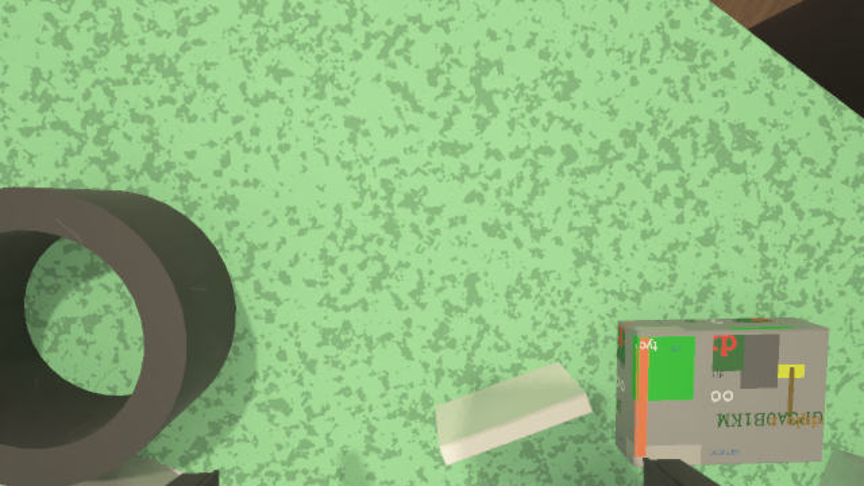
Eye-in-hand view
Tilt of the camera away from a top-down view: 5 degrees
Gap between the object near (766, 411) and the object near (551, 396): 24 mm
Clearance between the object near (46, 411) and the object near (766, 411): 170 mm
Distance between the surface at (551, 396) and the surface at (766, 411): 95 mm
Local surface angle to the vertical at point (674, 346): 90 degrees
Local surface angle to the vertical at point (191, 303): 0 degrees
